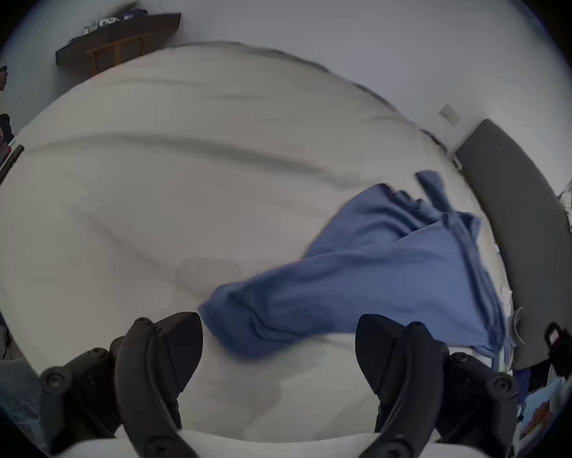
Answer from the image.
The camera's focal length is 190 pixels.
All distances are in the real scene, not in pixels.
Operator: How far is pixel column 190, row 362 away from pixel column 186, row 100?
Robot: ~0.370 m
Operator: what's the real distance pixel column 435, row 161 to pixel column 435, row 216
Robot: ~0.531 m
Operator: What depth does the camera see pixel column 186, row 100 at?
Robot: ~0.250 m
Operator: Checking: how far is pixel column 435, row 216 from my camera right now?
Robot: ~0.279 m
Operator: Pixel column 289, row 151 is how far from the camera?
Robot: ~0.250 m
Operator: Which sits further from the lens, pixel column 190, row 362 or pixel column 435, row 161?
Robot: Pixel column 435, row 161
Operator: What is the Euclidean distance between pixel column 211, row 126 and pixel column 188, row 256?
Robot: ~0.195 m
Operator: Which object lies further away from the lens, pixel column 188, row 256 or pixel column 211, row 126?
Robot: Pixel column 211, row 126
